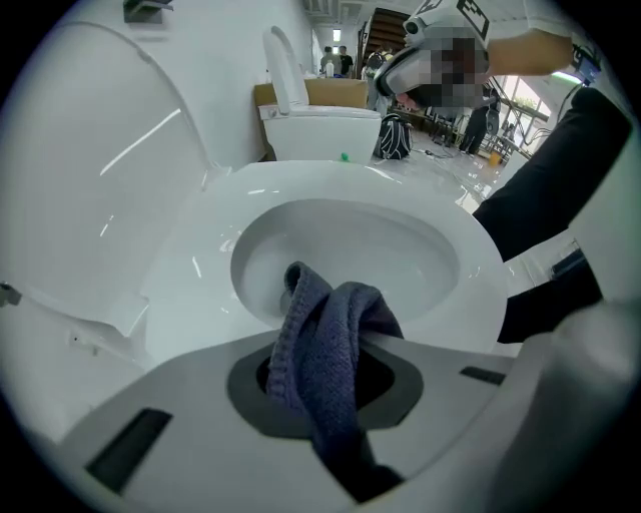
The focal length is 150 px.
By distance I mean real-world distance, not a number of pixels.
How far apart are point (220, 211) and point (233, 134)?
912mm

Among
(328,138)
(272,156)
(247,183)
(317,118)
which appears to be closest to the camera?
(247,183)

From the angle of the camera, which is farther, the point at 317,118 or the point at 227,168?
the point at 317,118

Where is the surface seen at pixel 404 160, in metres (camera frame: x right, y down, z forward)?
(0.853, -0.939, 1.279)

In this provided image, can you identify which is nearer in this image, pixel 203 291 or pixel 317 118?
pixel 203 291

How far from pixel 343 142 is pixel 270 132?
1.357 feet

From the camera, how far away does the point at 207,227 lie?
165 mm

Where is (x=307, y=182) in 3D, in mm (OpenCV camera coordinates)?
(-20, -119, 242)

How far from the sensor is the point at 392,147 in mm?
1150

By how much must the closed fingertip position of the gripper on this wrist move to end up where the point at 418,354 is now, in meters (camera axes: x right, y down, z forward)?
(0.037, -0.007, -0.056)

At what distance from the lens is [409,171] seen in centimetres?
115.7

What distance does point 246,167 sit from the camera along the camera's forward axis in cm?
23.1

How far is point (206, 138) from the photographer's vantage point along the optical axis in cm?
51.4

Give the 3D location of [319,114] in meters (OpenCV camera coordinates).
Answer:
(0.000, -0.698, 0.603)

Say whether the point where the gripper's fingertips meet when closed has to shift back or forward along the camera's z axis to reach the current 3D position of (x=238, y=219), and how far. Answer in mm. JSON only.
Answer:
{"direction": "forward", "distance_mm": 86}

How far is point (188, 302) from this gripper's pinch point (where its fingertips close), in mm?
132

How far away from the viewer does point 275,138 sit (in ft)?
2.403

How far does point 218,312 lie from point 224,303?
0.012m

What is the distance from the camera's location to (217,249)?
0.162 m

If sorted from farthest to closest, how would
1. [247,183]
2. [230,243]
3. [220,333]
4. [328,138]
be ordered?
[328,138] → [247,183] → [230,243] → [220,333]

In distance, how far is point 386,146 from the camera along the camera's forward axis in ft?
3.797

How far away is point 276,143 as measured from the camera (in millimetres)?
760

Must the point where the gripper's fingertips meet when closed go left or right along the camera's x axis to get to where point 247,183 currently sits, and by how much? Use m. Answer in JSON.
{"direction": "left", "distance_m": 0.124}

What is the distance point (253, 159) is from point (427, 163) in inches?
67.76

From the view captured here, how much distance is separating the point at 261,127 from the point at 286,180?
47.32 inches

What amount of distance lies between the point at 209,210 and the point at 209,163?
0.473 ft

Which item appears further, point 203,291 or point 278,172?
point 278,172
